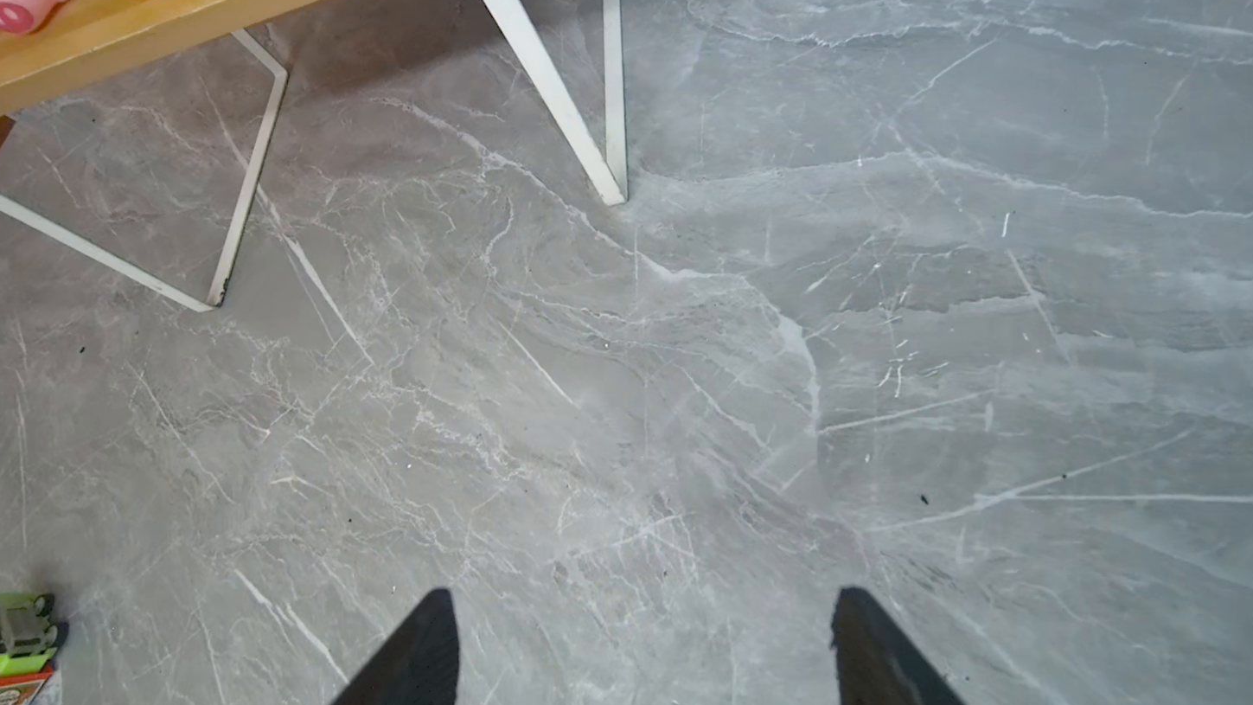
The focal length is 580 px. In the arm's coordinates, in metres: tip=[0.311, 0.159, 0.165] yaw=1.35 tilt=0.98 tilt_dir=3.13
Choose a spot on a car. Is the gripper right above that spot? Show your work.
Car: at (9, 628)
Where the gripper would land: (757, 612)
Offset right in the picture ≈ -0.376 m
Offset up in the picture ≈ -0.004 m
Picture right, in the arm's axes = (cos(yaw), sin(yaw)) = (cos(1.35), sin(1.35)) = (0.219, 0.976)
Picture up, in the arm's axes = (-sin(yaw), cos(yaw)) = (-0.976, 0.219)
Move = offset right × picture right + offset up × picture up = -0.376 × (0.219, 0.976) + (-0.004) × (-0.976, 0.219) = (-0.078, -0.368) m
Goal = tip + move = (0.311, 0.159) + (-0.078, -0.368) = (0.233, -0.209) m
Length of the move = √((-0.078)² + (-0.368)²) = 0.376 m
Lined up (within 0.02 m)? 0.376 ≥ 0.02, so no
